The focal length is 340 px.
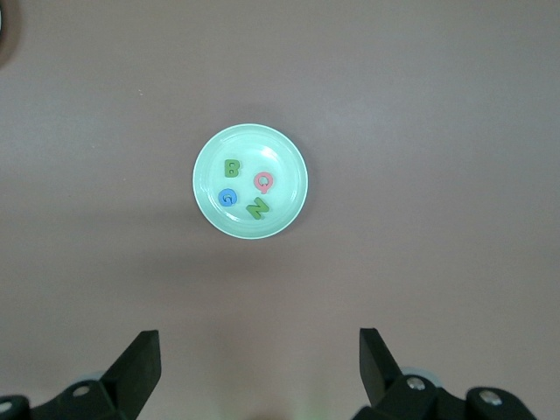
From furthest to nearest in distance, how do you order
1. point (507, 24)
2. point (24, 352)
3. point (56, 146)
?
point (24, 352), point (56, 146), point (507, 24)

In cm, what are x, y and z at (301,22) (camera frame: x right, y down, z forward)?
(3.3, -31.6, 56.3)

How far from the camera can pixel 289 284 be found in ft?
2.078

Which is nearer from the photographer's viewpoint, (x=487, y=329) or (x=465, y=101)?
(x=465, y=101)

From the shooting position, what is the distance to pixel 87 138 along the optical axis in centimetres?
60.1

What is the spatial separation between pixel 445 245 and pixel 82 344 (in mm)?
723

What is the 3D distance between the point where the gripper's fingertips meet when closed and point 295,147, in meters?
0.443

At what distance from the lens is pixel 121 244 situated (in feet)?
2.065

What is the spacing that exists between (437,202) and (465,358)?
312 mm

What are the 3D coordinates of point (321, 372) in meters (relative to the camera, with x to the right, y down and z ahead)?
(0.077, 0.315, 0.659)

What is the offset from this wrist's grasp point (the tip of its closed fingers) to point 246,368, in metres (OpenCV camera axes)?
(-0.059, 0.249, 0.498)

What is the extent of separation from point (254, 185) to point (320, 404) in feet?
1.490

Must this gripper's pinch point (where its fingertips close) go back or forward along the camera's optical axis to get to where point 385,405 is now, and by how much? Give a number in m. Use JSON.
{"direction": "back", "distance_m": 0.069}

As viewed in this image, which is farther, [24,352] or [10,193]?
[24,352]

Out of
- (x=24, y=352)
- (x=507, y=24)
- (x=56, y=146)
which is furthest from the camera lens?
(x=24, y=352)

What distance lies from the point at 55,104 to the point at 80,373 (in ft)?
1.703

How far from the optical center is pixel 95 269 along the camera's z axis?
2.094ft

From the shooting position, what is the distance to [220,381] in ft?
2.190

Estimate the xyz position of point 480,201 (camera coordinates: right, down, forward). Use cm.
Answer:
(35.6, -1.7, 60.1)

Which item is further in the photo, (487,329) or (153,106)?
(487,329)

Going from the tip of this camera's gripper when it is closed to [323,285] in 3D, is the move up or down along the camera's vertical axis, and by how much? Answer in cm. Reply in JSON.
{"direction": "down", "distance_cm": 7.9}

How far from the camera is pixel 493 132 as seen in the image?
1.910 ft

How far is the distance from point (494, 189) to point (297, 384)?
0.521 m

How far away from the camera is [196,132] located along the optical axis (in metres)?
0.595

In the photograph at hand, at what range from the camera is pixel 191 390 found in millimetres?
672

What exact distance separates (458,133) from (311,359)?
496mm

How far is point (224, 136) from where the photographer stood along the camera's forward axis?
0.577 meters
